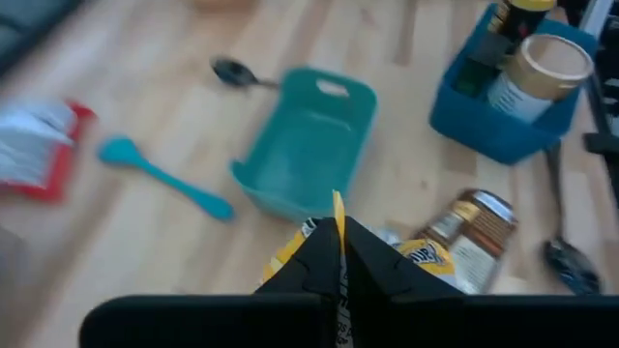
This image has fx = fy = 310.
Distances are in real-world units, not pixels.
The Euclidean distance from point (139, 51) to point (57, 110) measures 5.7 inches.
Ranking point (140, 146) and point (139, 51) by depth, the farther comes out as point (139, 51).
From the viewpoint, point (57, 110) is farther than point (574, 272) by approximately 2.4 inches.
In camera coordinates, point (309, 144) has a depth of 13.8 inches.
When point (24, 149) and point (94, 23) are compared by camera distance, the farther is point (94, 23).
